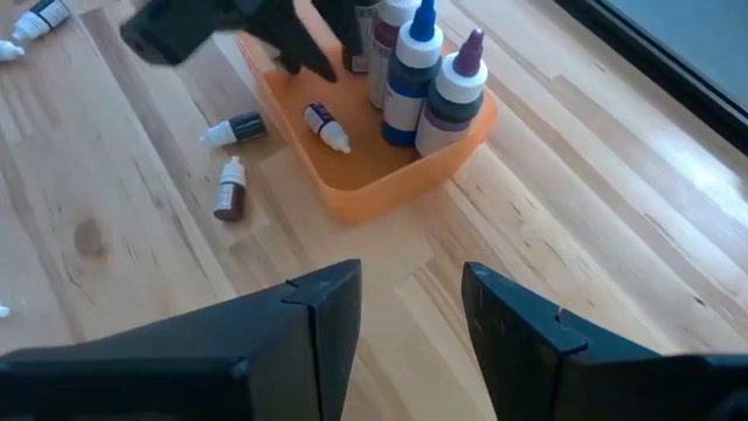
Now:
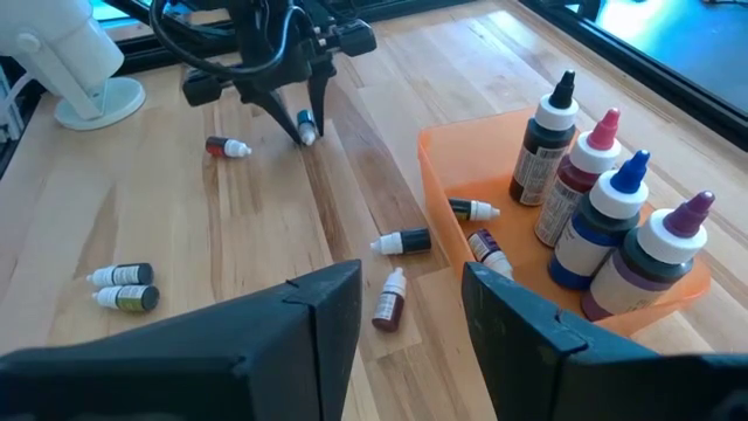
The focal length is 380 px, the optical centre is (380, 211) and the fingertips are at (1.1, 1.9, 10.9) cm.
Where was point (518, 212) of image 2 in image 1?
[351, 81]
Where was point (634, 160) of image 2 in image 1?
[422, 6]
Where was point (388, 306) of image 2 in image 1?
[227, 196]
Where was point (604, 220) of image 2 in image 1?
[413, 72]
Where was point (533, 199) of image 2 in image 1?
[364, 65]
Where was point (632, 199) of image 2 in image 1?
[431, 45]
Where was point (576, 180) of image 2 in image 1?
[386, 37]
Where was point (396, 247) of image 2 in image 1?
[228, 136]
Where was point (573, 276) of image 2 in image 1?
[402, 134]
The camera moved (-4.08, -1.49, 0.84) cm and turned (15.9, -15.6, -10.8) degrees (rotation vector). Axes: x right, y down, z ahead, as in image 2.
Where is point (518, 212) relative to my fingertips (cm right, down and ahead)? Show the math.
Match in image 1: (351, 81)
Lens distortion: small
Corrected for the turn = (351, 81) rotated by (-15.9, 15.6, 10.8) degrees = (469, 196)
Parallax in x = 469 - 518 = -49 px
Pixels from centre = 469 - 380 = 89 px
Depth = (focal length × move right - pixels from centre × move ahead) / parallax = (380 × (-4.08) - 89 × 0.84) / (-49) = (-1550.4 - 74.76) / (-49) = -1625.16 / (-49) = 33.2 cm
Right of the camera = (x - centre x) × depth / focal length = (518 - 380) × 33.2 / 380 = 12.1 cm
Down from the camera = (y - centre y) × depth / focal length = (212 - 211) × 33.2 / 380 = 0.1 cm
From the fingertips = (right, down, depth) - fingertips = (12.1, 0.1, 33.2) - (1.1, 1.9, 10.9) = (11.0, -1.8, 22.3) cm
Is that point where the fingertips would close? no
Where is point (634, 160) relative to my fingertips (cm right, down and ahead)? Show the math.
Match in image 1: (422, 6)
Lens distortion: small
Corrected for the turn = (422, 6) rotated by (-15.9, 15.6, 10.8) degrees = (551, 137)
Parallax in x = 551 - 634 = -83 px
Pixels from centre = 551 - 380 = 171 px
Depth = (focal length × move right - pixels from centre × move ahead) / parallax = (380 × (-4.08) - 171 × 0.84) / (-83) = (-1550.4 - 143.64) / (-83) = -1694.04 / (-83) = 20.4 cm
Right of the camera = (x - centre x) × depth / focal length = (634 - 380) × 20.4 / 380 = 13.6 cm
Down from the camera = (y - centre y) × depth / focal length = (160 - 211) × 20.4 / 380 = -2.7 cm
From the fingertips = (right, down, depth) - fingertips = (13.6, -2.7, 20.4) - (1.1, 1.9, 10.9) = (12.5, -4.6, 9.5) cm
Is that point where the fingertips would close? no
